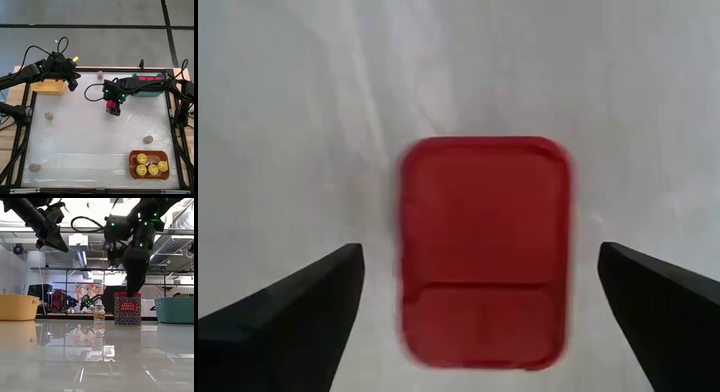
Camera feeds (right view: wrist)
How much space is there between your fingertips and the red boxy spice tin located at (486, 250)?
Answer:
5 mm
